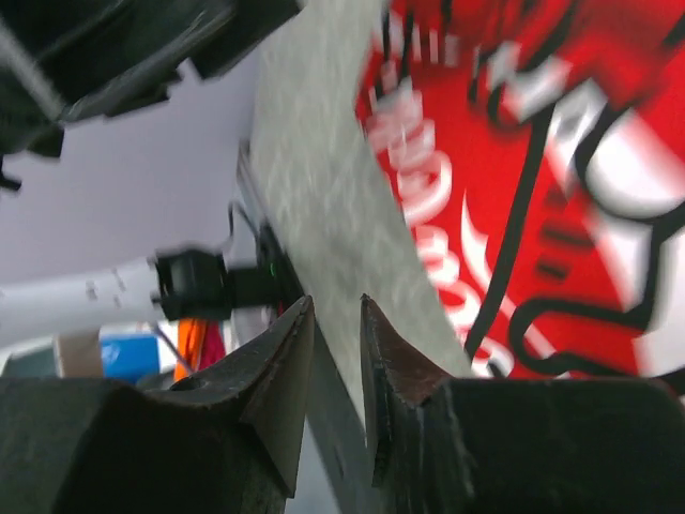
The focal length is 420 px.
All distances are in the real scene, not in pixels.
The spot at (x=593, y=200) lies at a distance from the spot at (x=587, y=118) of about 1.1 inches.
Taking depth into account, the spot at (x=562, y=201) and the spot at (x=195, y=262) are 16.6 inches apart.
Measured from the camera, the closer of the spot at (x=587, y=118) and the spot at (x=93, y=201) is the spot at (x=587, y=118).
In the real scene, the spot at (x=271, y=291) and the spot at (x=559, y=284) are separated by 16.7 inches, point to point.
